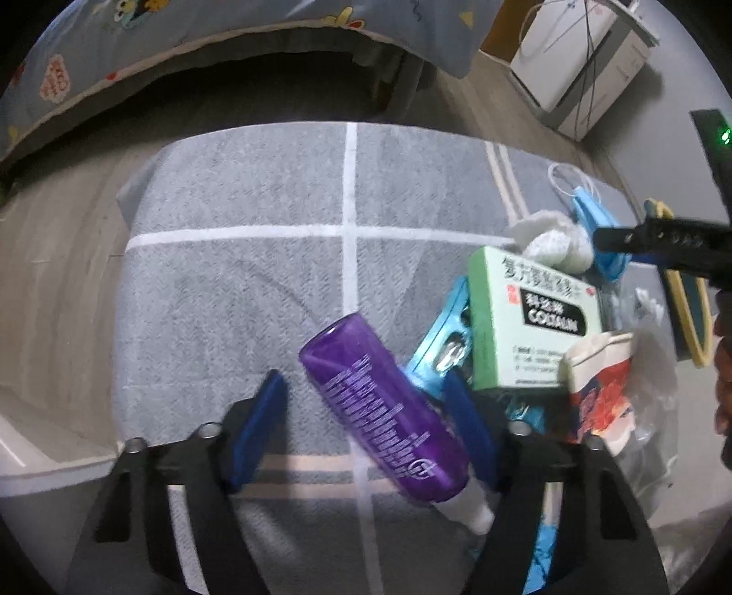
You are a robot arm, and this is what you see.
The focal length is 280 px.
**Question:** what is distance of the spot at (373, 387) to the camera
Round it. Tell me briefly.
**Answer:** Roughly 4 inches.

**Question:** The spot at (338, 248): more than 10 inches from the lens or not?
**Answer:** Nope.

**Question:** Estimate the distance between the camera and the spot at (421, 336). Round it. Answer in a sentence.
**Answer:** It's roughly 5 inches from the lens.

